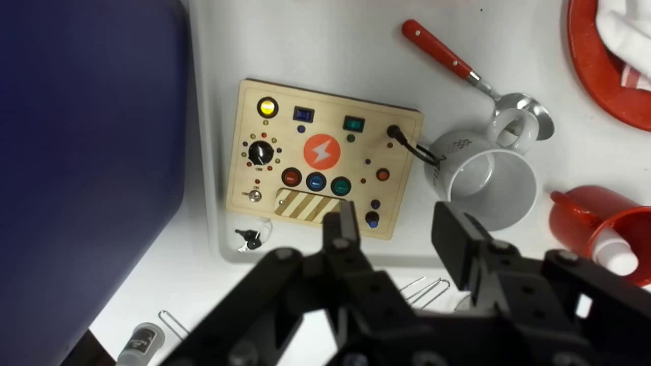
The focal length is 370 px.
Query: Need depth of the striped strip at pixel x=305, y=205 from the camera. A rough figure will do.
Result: about 42cm
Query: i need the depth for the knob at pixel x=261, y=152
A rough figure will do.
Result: about 40cm
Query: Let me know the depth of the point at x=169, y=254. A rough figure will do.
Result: about 48cm
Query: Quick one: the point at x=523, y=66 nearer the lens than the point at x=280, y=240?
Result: yep
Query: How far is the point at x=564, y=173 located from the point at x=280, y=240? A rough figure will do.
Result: about 34cm
